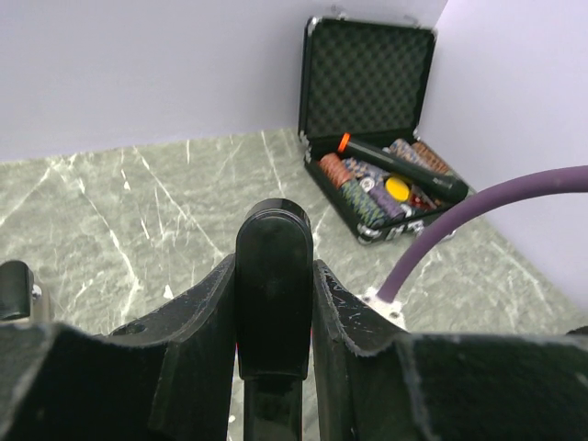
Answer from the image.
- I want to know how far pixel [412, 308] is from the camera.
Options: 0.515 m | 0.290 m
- 0.515 m
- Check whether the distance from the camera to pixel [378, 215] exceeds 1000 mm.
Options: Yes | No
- No
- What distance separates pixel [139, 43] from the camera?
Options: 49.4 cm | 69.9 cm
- 49.4 cm
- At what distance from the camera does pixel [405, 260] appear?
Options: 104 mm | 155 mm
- 155 mm
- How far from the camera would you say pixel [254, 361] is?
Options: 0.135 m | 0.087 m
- 0.135 m
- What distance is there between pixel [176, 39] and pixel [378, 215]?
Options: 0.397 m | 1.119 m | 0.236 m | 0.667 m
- 0.397 m
